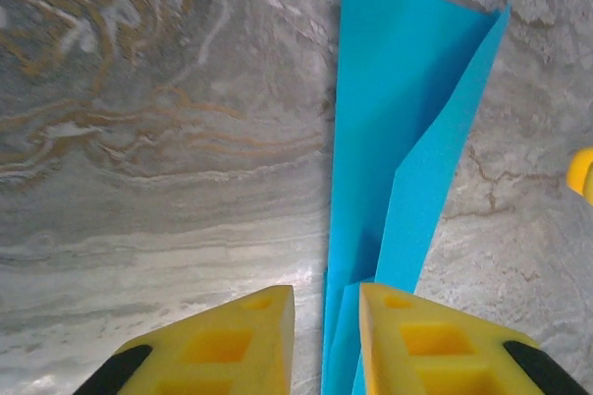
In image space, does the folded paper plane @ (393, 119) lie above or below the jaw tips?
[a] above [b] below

[a]

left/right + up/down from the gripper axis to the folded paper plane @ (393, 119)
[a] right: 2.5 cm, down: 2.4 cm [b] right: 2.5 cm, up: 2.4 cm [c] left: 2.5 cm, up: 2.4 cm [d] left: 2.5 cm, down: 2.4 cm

[b]

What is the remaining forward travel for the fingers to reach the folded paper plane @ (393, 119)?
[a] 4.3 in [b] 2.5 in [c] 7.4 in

[b]

